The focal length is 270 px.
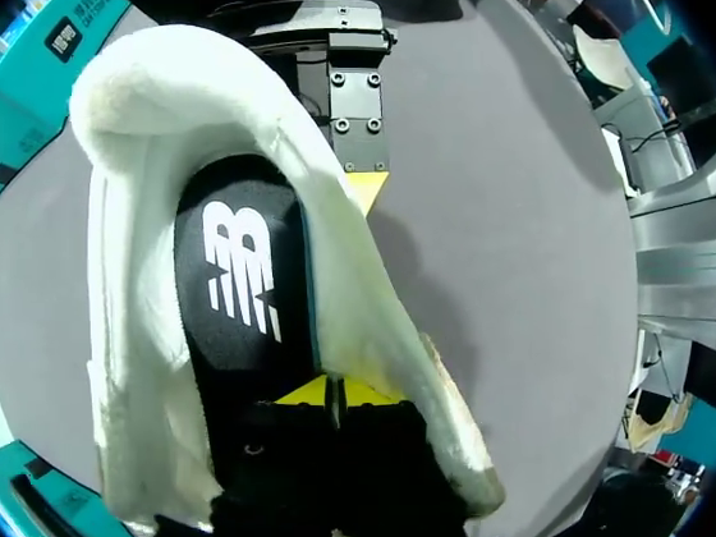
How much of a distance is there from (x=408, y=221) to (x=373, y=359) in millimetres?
86

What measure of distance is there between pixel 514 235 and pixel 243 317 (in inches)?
6.68

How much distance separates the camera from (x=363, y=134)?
3.72 inches

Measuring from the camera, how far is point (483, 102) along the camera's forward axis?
0.168 m

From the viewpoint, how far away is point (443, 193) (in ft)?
0.514

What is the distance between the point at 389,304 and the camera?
88mm

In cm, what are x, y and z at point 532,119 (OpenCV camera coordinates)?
(15.3, -13.1, 17.4)

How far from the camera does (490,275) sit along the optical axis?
0.157 metres

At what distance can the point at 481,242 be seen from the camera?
0.158m

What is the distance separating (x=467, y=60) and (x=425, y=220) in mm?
166

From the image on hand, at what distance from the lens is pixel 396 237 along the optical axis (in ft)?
0.497

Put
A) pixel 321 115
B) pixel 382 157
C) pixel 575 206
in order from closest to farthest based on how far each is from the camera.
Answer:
pixel 382 157 → pixel 321 115 → pixel 575 206

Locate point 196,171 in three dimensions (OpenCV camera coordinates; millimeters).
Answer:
(-71, -44, 99)

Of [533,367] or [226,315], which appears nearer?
[226,315]

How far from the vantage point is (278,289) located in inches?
4.30

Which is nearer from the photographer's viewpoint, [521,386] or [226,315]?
[226,315]

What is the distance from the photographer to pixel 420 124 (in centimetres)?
15.9

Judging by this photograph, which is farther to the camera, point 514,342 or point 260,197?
point 514,342

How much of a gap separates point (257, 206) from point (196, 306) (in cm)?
5.0

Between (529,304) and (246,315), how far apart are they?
0.175 metres

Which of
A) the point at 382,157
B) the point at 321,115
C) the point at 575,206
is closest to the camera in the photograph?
the point at 382,157

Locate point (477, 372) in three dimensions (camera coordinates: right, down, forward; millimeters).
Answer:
(77, 66, 152)
